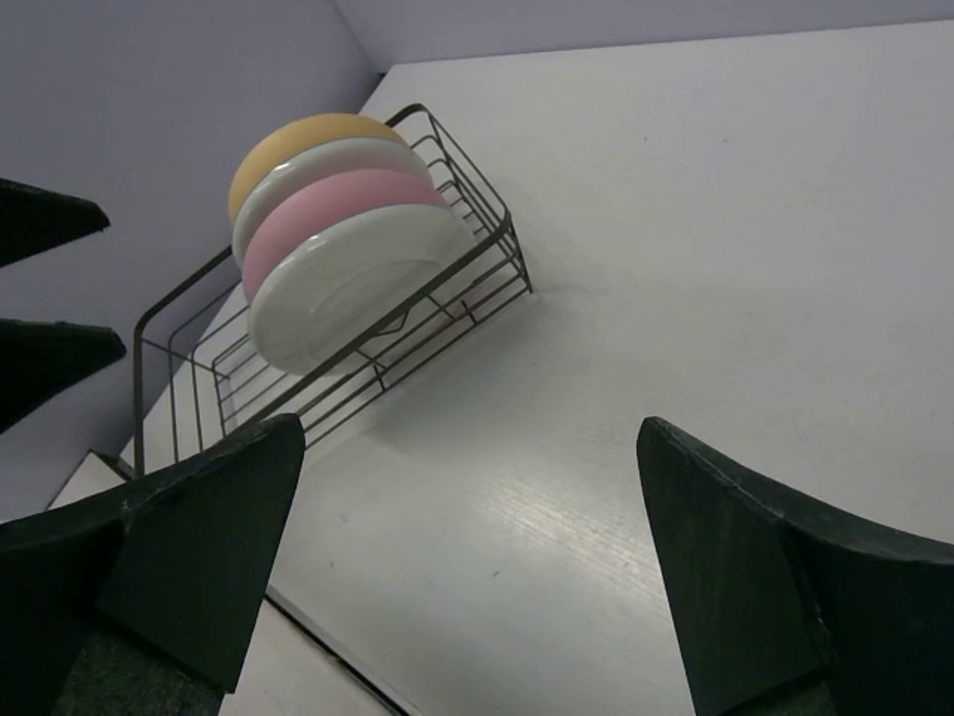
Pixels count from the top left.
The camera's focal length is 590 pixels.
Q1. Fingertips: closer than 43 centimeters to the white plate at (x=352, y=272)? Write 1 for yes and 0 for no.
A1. 1

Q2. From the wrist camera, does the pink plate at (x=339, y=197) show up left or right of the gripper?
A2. Left, I think.

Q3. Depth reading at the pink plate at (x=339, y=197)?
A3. 43.4 centimeters from the camera.

